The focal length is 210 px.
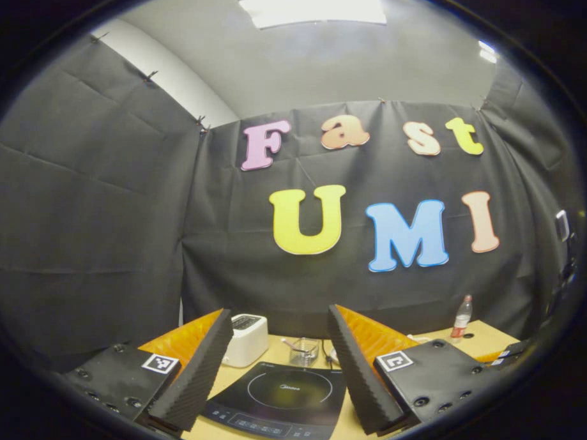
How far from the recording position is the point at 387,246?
0.836m

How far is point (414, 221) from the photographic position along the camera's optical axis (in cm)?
82.9

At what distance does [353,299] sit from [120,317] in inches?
40.25

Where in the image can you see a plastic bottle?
(462, 318)

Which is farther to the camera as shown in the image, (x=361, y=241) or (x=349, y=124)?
(x=349, y=124)

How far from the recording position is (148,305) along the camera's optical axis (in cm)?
68.1

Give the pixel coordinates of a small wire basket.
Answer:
[304,352]

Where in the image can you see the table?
[243, 371]

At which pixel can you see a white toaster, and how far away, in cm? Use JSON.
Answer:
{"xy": [246, 339], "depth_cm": 55.6}

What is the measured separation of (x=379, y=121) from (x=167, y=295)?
1622 millimetres

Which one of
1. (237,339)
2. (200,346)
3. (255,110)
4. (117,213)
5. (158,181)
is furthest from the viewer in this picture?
(255,110)

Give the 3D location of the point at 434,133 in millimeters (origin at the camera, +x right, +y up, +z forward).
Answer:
(871, 586, 916)

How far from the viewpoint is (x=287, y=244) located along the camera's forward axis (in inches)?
36.65

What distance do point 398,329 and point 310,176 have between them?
3.130 feet

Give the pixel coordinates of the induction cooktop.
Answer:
(278, 400)

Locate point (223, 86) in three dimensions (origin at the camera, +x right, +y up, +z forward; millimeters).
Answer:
(-1071, 2473, 2493)

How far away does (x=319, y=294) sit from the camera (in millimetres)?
858

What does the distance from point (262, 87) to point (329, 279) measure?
3.252 metres

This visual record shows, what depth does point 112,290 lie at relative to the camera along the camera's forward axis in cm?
53.5

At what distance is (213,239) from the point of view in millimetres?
1021

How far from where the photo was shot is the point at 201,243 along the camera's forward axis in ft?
3.344

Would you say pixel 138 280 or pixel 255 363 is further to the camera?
pixel 138 280
